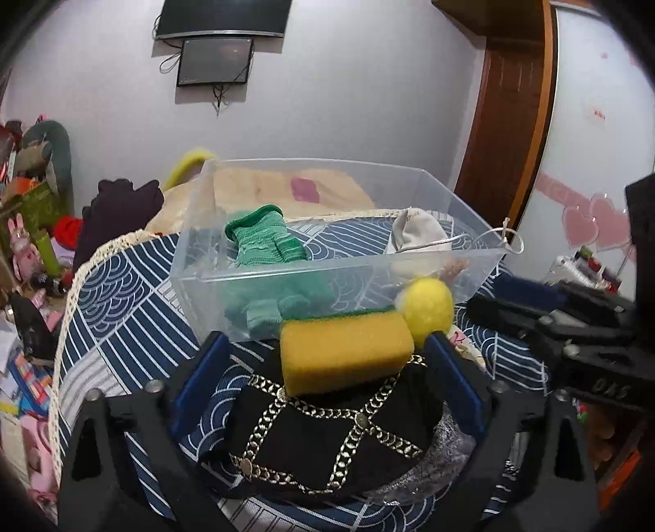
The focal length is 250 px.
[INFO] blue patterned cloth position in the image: (123, 311)
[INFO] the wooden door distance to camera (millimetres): 1399
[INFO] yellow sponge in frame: yes
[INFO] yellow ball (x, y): (428, 309)
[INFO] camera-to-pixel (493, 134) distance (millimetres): 1597
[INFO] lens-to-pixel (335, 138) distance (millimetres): 1529
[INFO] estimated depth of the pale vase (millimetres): pale vase not found
